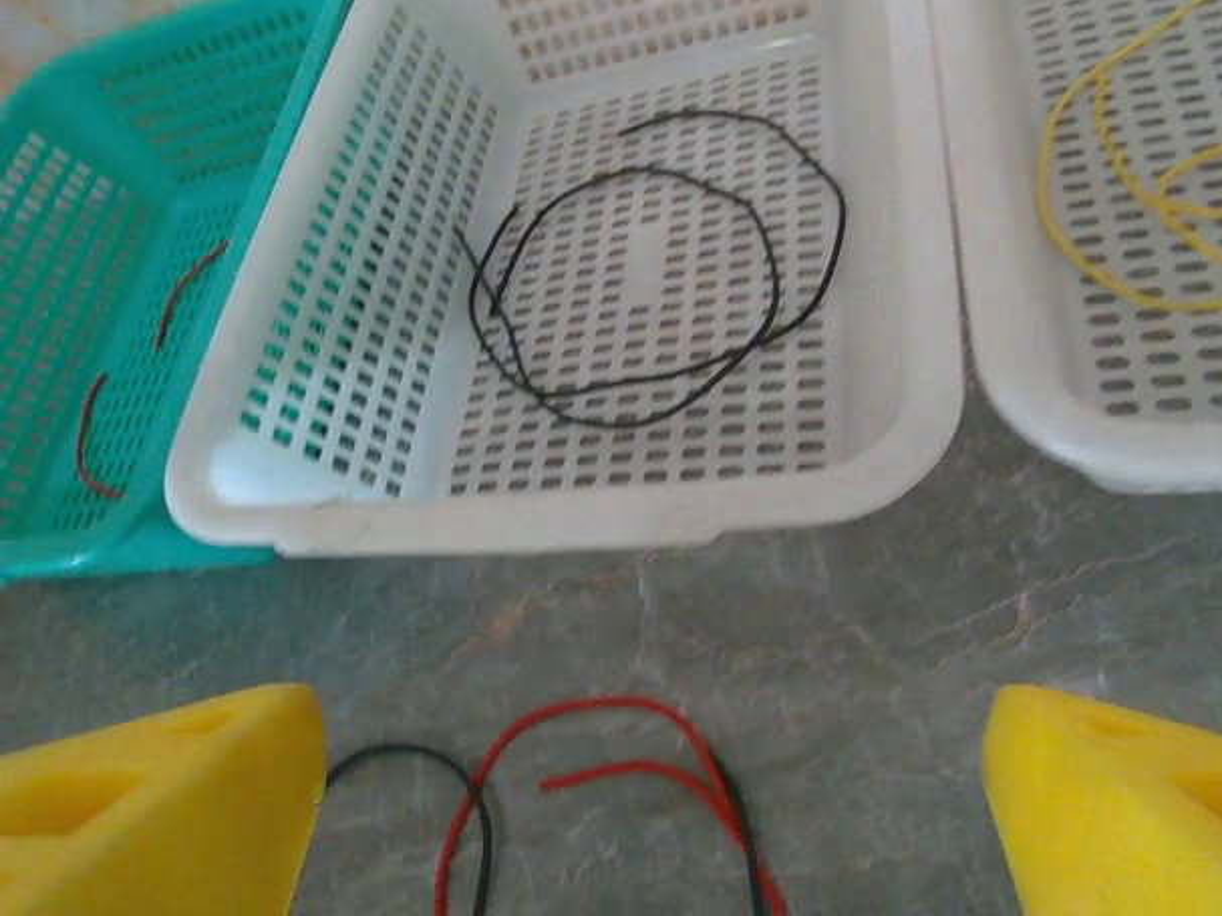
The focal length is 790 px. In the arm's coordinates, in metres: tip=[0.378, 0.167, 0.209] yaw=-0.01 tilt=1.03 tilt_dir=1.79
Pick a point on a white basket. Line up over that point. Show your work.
White basket: at (351, 427)
Going straight down, the gripper lands at: (864, 826)
Offset right in the picture ≈ -0.186 m
Offset up in the picture ≈ 0.152 m
Picture right, in the arm's axes = (cos(yaw), sin(yaw)) = (cos(-0.01), sin(-0.01)) = (1.000, -0.010)
Picture up, in the arm's axes = (-sin(yaw), cos(yaw)) = (0.010, 1.000)
Move = offset right * picture right + offset up * picture up = -0.186 * (1.000, -0.010) + 0.152 * (0.010, 1.000) = (-0.184, 0.154) m
New position = tip + move = (0.378, 0.167) + (-0.184, 0.154) = (0.194, 0.321) m
Length of the move = sqrt((-0.184)^2 + 0.154^2) = 0.240 m
Already lined up (within 0.02 m)? 0.240 >= 0.02, so no
